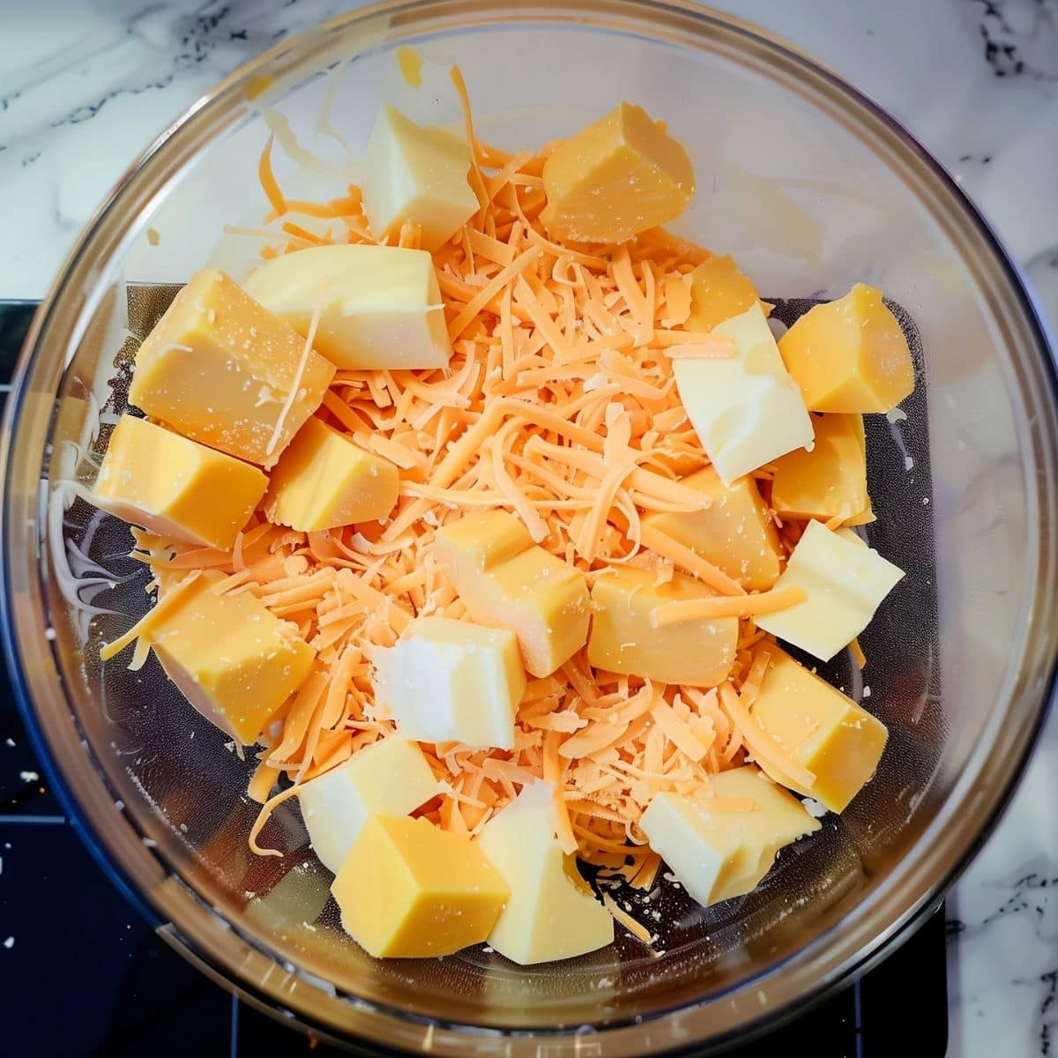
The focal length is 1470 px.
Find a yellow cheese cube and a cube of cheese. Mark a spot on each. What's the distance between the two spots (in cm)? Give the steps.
Yellow cheese cube: pixel (360, 303), depth: about 31.1 cm
Cube of cheese: pixel (222, 652), depth: about 30.4 cm
Offset in the image plane: about 7.9 cm
Depth offset = 31.1 - 30.4 = 0.7 cm
Straight-line distance = sqrt(offset in the image plane^2 + depth offset^2) = sqrt(7.9^2 + 0.7^2) = 7.9 cm
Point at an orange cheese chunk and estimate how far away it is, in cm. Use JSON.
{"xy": [228, 372], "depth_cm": 30.3}
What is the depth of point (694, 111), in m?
0.351
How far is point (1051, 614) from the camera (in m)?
0.312
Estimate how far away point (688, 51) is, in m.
0.338
